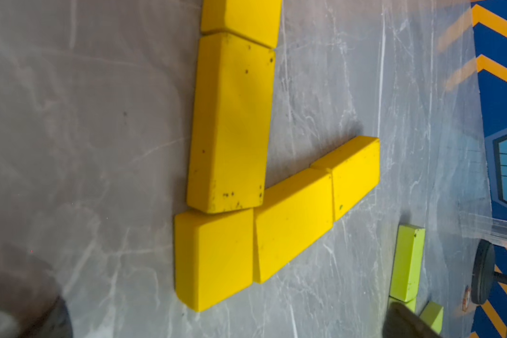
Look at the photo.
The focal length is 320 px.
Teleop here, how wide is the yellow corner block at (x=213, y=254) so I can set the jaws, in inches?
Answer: Best guess: 1.2 in.
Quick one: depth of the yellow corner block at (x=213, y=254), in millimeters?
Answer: About 116 mm from the camera.
